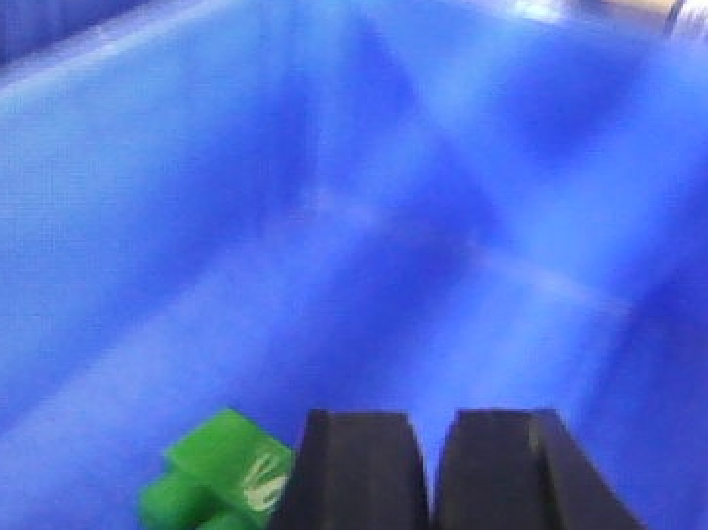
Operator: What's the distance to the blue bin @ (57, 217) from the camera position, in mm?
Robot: Its depth is about 420 millimeters.
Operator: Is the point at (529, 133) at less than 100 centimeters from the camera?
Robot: yes
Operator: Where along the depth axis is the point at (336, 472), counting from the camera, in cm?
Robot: Its depth is about 10.5 centimeters.
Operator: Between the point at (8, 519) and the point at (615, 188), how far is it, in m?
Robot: Just about 0.347 meters.
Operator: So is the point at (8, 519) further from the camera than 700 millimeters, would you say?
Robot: no
